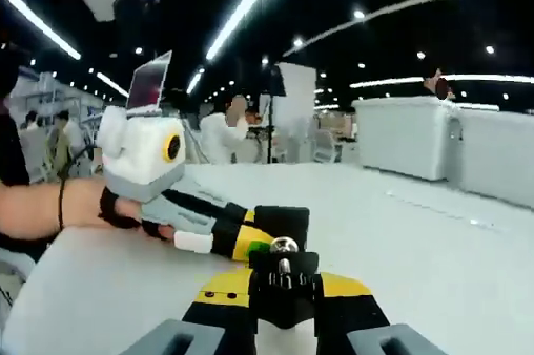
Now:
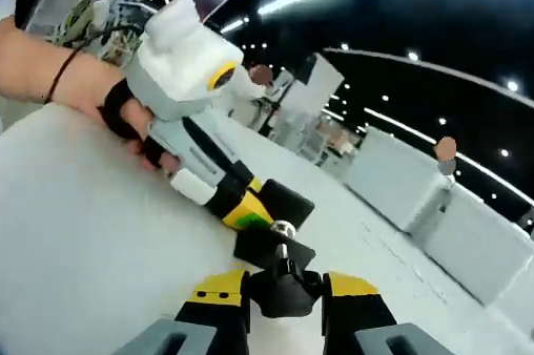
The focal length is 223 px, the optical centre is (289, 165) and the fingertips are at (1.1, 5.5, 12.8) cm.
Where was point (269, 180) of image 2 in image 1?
[257, 207]
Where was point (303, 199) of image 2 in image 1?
[294, 208]
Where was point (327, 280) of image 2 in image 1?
[320, 282]
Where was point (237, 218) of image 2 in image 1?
[243, 251]
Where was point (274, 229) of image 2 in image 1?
[274, 248]
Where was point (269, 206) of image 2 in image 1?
[268, 229]
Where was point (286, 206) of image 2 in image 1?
[282, 222]
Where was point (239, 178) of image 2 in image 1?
[231, 217]
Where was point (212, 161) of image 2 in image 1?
[202, 214]
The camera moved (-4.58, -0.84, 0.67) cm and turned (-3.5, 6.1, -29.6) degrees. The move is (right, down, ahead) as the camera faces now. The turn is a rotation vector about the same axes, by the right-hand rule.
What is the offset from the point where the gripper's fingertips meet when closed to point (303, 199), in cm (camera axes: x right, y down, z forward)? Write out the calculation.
Same point in image 1: (294, 208)
Lens distortion: small
Corrected for the turn = (294, 208) rotated by (3.5, -6.1, 29.6) degrees = (253, 186)
Shift in x = 253 − 303 = -50 px
Pixels from centre = 253 − 289 = -36 px
Depth = (focal length × move right − pixels from centre × move ahead) ÷ shift = (223 × (-4.58) − (-36) × 0.67) ÷ (-50) = (-1021.34 − (-24.12)) ÷ (-50) = -997.22 ÷ (-50) = 19.9 cm
Right of the camera = (x − centre x) × depth ÷ focal length = (303 − 289) × 19.9 ÷ 223 = 1.2 cm
Down from the camera = (y − centre y) × depth ÷ focal length = (199 − 165) × 19.9 ÷ 223 = 3.0 cm
From the fingertips = (right, down, depth) − fingertips = (1.2, 3.0, 19.9) − (1.1, 5.5, 12.8) = (0.1, -2.5, 7.1) cm
Is that point where the fingertips would close? no
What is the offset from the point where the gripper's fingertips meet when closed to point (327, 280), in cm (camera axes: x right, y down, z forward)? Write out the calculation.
Same point in image 1: (320, 282)
Lens distortion: too large to triangulate
Estimated depth ≈ 9.4 cm
Right of the camera ≈ 1.8 cm
Down from the camera ≈ 5.4 cm
From the fingertips = (right, down, depth) − fingertips = (1.8, 5.4, 9.4) − (1.1, 5.5, 12.8) = (0.7, -0.1, -3.4) cm
Is that point where the fingertips would close? maybe
